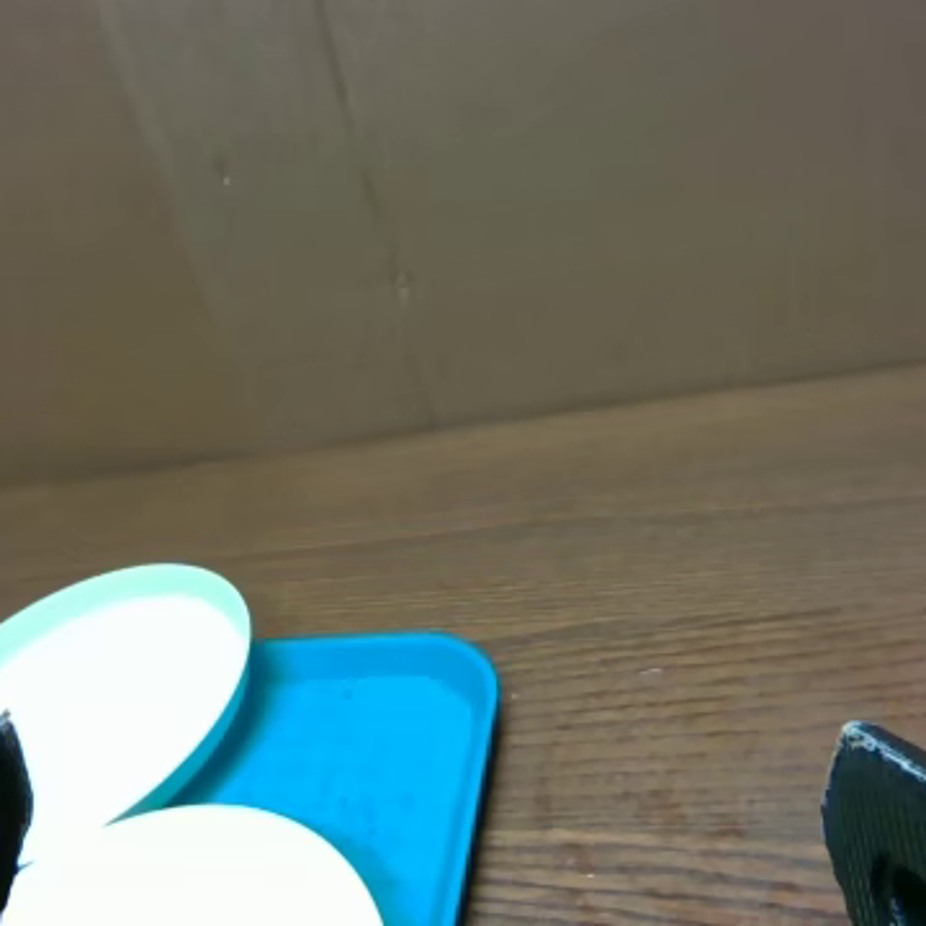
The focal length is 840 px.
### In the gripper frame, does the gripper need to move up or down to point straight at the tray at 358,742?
The gripper should go down.

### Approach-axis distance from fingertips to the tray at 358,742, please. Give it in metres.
Close to 0.209 m.

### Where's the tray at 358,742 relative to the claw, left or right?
Easy: left.

